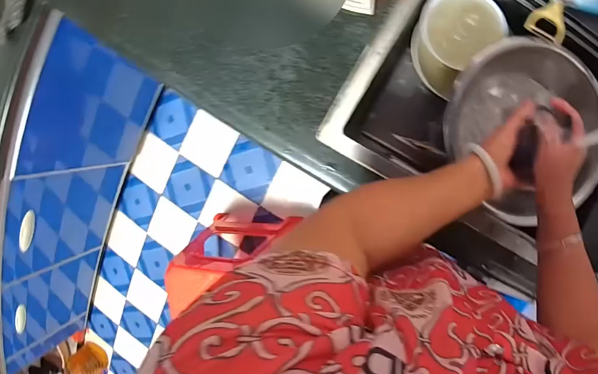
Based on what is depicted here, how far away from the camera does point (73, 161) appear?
1.431 m

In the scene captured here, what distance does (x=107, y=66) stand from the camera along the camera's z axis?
1394 millimetres

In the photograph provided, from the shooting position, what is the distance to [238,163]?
133.7 centimetres

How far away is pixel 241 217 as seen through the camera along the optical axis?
1.363m

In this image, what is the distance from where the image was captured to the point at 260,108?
0.535 metres

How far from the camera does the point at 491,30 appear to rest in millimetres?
537

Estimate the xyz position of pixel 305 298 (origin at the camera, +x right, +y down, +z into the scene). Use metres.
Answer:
(0.002, 0.065, 0.210)

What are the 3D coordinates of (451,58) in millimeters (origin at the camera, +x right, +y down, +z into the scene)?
(258, -221, 575)

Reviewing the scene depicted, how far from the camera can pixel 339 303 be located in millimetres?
220

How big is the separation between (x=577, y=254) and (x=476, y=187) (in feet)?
0.493

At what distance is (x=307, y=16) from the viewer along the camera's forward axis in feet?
1.620

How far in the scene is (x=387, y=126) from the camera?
688 millimetres

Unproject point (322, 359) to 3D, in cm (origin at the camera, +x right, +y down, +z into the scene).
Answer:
(0.8, 8.1, 16.1)
